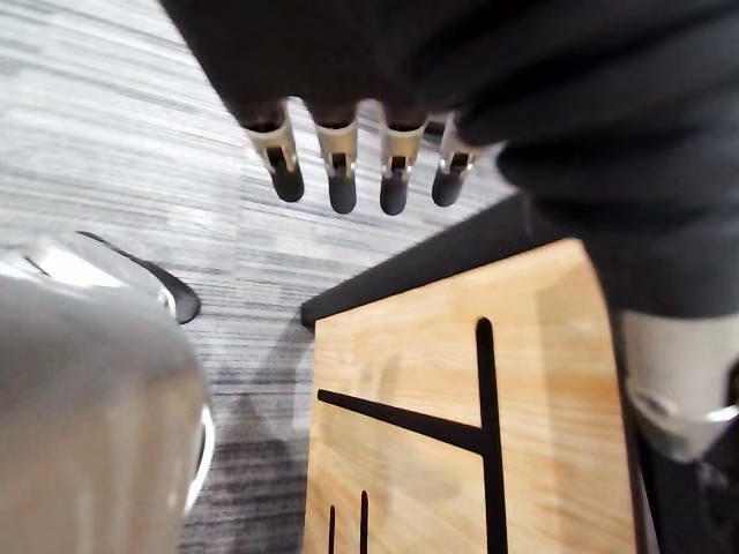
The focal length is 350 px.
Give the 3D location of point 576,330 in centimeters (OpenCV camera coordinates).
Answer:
(9.7, 2.1, 17.2)

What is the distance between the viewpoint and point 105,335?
0.153 meters

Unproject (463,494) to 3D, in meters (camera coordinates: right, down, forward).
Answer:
(0.056, 0.137, 0.231)

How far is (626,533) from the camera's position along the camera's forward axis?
0.463ft

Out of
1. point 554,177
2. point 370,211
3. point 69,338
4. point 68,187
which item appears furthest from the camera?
point 370,211

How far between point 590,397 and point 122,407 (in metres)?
0.209

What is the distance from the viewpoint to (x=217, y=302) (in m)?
0.564

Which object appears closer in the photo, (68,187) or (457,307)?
(457,307)

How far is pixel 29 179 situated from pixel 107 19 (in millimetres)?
322

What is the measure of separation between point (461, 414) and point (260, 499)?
1.434 feet

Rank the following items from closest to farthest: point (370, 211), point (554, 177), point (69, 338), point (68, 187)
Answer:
point (554, 177) → point (69, 338) → point (68, 187) → point (370, 211)

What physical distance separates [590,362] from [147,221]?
2.025 ft

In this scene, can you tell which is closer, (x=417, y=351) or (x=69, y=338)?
(x=69, y=338)

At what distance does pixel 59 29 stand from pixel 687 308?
86.5 centimetres

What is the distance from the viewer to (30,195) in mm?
491

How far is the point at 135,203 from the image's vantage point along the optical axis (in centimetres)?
54.8

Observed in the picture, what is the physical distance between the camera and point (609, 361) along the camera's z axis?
157 mm

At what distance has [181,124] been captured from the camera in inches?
23.80

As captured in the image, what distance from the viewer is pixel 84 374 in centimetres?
13.7

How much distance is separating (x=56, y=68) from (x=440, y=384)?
0.746 metres

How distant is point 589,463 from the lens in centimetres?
15.8

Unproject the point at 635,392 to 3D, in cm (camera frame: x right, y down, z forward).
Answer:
(8.8, 3.6, 12.1)

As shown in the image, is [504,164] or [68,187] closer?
[504,164]
